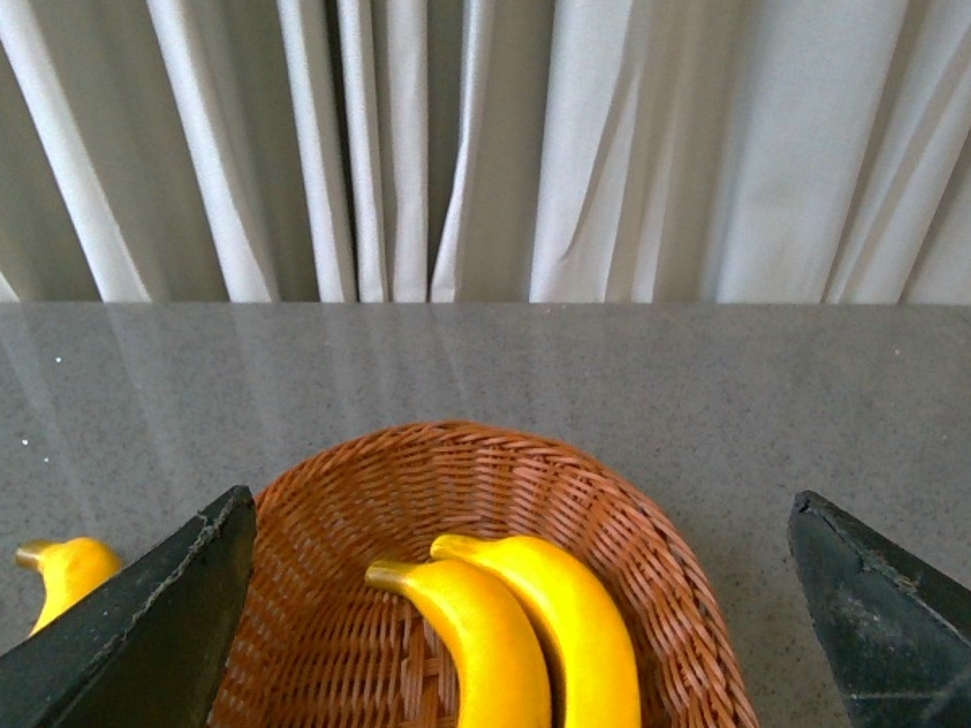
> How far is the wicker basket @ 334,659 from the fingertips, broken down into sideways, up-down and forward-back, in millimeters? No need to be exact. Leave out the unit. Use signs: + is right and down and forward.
(-75, +217, +126)
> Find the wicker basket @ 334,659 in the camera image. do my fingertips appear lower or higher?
higher
